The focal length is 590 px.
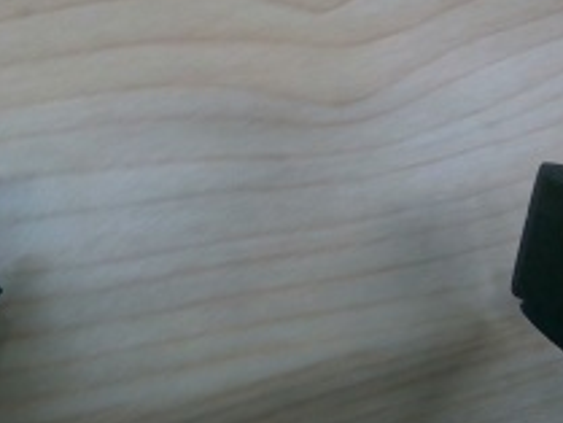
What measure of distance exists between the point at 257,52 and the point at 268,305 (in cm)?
5.5

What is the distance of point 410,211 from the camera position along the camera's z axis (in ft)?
0.381

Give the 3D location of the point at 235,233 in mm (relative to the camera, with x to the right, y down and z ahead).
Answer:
(-9, 4, 109)

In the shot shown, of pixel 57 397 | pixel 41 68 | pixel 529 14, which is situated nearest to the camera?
pixel 57 397

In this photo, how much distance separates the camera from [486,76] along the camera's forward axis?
0.131 meters

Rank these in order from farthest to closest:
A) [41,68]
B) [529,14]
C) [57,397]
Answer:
[529,14] → [41,68] → [57,397]

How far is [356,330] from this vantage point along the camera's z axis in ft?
0.347

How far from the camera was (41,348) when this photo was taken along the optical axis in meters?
0.096

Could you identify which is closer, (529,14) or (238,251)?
(238,251)

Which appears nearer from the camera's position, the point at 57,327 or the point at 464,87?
the point at 57,327

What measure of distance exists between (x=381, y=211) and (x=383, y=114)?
2.2 cm

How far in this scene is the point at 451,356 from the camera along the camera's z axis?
107 millimetres

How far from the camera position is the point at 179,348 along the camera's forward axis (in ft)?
0.327

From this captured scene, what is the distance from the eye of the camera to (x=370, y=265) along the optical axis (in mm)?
111

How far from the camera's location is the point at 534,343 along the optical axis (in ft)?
0.360

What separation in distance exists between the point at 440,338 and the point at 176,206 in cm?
5.2

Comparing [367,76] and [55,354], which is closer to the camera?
[55,354]

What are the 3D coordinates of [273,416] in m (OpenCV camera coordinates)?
(-0.002, 0.033, 0.098)

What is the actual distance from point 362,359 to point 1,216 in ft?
0.228

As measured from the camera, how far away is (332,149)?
0.390 ft

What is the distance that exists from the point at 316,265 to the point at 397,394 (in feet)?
0.082

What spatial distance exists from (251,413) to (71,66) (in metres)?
0.077

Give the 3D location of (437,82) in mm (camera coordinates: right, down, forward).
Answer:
(33, -28, 129)
